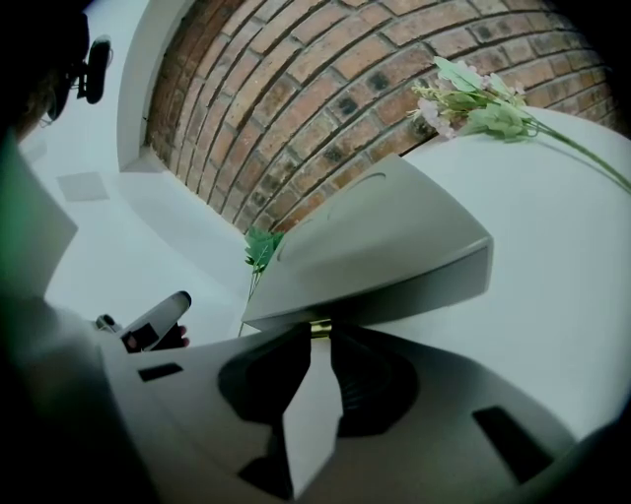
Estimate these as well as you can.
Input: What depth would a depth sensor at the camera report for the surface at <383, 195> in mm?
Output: 127
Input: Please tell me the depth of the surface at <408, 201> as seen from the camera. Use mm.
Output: 86
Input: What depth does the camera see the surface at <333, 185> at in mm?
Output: 337
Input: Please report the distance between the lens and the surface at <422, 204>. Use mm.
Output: 76
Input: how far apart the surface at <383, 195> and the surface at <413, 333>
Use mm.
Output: 116
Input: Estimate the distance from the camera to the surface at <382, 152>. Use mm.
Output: 262
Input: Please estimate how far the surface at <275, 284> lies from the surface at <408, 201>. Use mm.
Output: 149
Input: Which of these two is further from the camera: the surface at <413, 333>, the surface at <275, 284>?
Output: surface at <275, 284>
